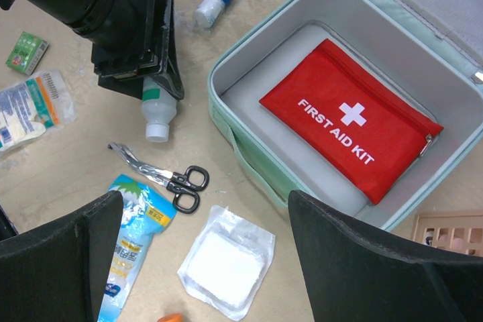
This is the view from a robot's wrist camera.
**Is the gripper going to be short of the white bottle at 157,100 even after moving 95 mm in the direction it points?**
Yes

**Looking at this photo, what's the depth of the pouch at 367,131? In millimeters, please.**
359

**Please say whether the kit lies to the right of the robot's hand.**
Yes

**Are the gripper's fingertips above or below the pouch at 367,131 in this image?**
Below

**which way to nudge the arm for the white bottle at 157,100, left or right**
left

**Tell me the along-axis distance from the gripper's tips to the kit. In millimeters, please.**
228

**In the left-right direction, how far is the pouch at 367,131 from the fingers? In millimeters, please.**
right: 199

